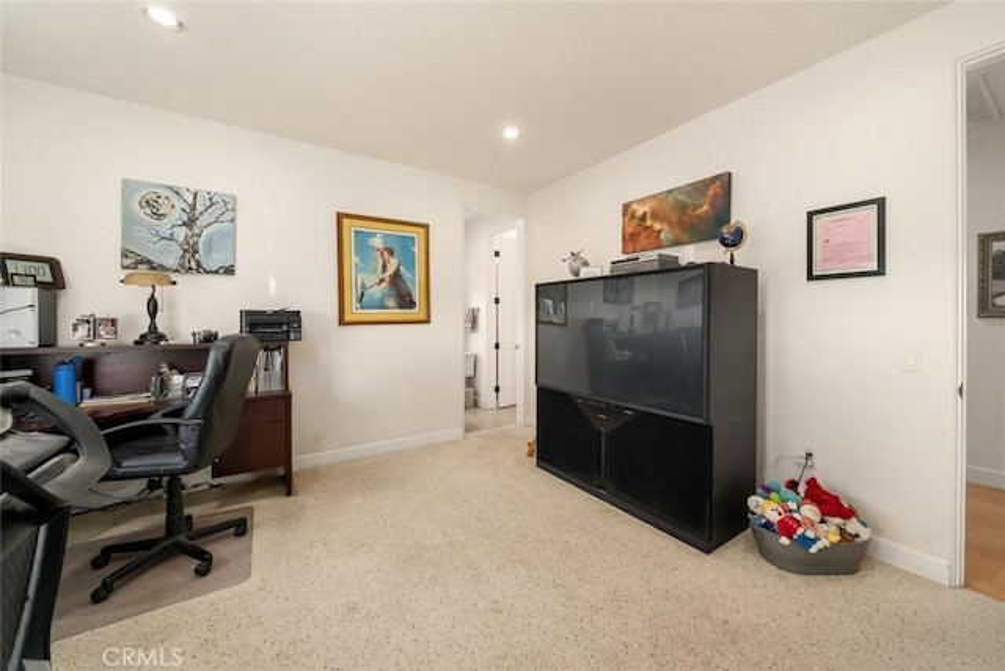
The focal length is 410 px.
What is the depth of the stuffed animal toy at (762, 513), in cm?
208.8
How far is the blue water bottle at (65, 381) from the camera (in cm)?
227.9
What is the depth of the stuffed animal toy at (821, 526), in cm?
195.2
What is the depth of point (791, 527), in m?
1.929
